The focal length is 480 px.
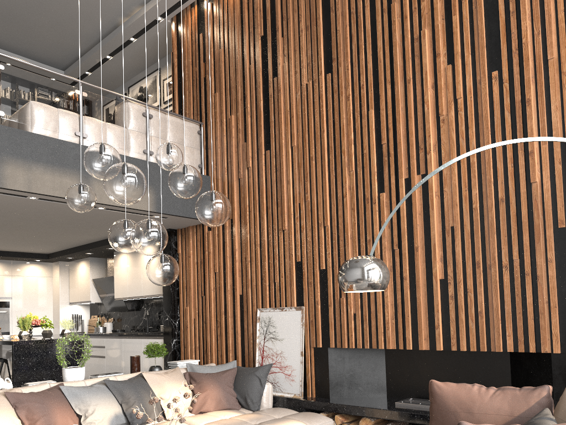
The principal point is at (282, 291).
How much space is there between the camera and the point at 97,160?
2.84 metres

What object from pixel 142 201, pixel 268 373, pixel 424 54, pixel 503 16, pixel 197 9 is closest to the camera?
pixel 503 16

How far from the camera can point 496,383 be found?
14.5ft

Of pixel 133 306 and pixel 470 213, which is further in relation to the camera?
pixel 133 306

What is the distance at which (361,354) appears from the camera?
5.19 meters

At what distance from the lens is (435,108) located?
173 inches

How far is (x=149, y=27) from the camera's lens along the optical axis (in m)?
7.30

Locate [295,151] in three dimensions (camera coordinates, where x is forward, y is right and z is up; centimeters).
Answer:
(548, 14, 159)

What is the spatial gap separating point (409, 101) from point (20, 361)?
17.8ft

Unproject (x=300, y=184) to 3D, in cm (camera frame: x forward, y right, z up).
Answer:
(542, 20, 119)

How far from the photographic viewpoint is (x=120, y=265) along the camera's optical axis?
815 centimetres

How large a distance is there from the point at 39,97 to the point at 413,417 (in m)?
4.82

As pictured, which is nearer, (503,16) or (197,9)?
(503,16)

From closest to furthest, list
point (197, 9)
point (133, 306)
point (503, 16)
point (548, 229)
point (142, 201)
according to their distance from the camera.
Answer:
point (548, 229), point (503, 16), point (142, 201), point (197, 9), point (133, 306)

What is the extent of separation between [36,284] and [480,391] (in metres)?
8.62

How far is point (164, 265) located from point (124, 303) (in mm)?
5406

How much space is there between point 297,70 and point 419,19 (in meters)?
1.48

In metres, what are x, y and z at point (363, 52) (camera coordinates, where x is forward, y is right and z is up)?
(4.90, 0.81, 2.41)

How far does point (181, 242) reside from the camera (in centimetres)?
691

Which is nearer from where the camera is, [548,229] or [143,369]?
[548,229]

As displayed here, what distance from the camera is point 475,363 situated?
4.56 meters

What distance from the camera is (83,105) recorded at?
9.76 meters

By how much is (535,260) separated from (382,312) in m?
1.44
